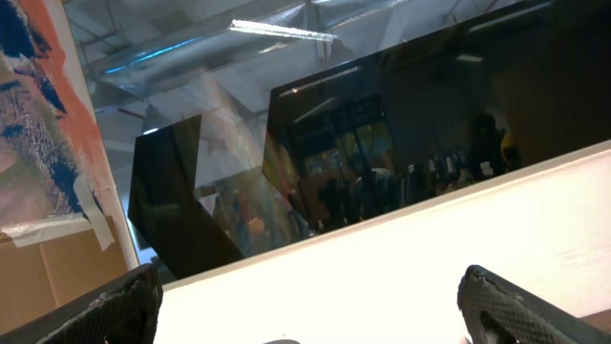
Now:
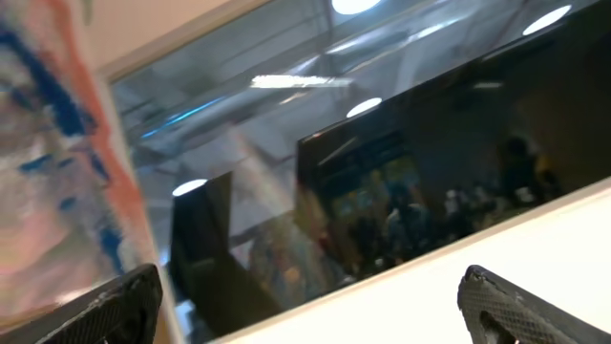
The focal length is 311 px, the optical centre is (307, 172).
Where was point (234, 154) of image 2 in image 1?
[207, 102]
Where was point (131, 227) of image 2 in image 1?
[88, 163]
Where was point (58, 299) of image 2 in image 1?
[6, 229]
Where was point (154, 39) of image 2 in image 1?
out of view
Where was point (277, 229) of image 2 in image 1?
[246, 181]
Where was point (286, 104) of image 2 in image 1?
[266, 54]
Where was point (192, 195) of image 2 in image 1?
[156, 136]
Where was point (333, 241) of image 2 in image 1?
[302, 198]
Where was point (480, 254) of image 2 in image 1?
[442, 219]
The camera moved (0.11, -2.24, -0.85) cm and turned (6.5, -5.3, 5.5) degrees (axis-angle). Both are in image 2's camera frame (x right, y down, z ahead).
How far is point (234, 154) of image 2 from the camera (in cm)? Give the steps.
Same point in image 1: (207, 102)
Lens distortion: small
Corrected for the turn = (207, 102) rotated by (-6.5, 5.3, -5.5) degrees = (235, 148)
Parallax in y = 148 − 154 = -6 px, too small to triangulate
Depth ≈ 89.6 cm
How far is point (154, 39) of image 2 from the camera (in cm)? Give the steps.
Same point in image 1: out of view, so can't triangulate
Depth ≈ 97.1 cm
